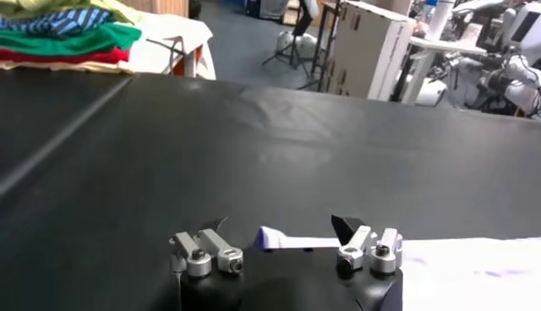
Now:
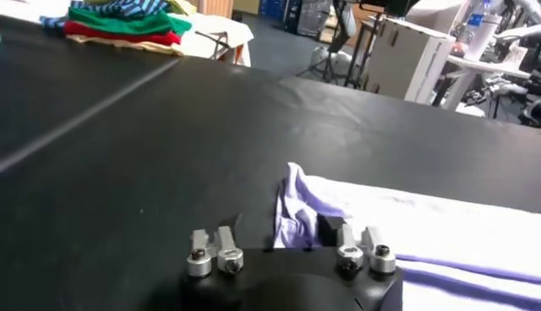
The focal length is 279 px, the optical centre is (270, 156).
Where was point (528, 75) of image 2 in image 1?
[484, 51]
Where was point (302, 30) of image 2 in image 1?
[265, 14]
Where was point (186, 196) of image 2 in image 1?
[142, 269]
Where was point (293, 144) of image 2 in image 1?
[261, 170]
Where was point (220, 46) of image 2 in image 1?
[175, 54]
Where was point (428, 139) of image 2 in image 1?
[398, 145]
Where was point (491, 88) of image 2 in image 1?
[451, 63]
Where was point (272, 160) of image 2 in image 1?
[238, 200]
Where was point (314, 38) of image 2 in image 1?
[278, 21]
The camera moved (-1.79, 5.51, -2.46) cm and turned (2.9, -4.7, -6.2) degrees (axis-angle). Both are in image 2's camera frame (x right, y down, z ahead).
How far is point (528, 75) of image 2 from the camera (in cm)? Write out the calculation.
Same point in image 1: (484, 51)
Lens distortion: small
Without the rotation = (484, 51) rotated by (-2.9, 4.7, 6.2) degrees = (529, 86)
Shift in y = 86 - 75 = 11 px
Pixels from centre = 86 - 156 = -70 px
Depth = (focal length * move down - pixels from centre * move ahead) / shift = (279 * 5.51 - (-70) * (-2.46)) / 11 = (1537.29 - 172.2) / 11 = 1365.09 / 11 = 124.1 cm
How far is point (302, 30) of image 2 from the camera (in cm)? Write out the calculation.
Same point in image 1: (265, 14)
Lens distortion: small
Without the rotation = (265, 14) rotated by (-2.9, 4.7, 6.2) degrees = (302, 32)
Shift in y = 32 - 30 = 2 px, too small to triangulate
Estimated depth: about 597.7 cm
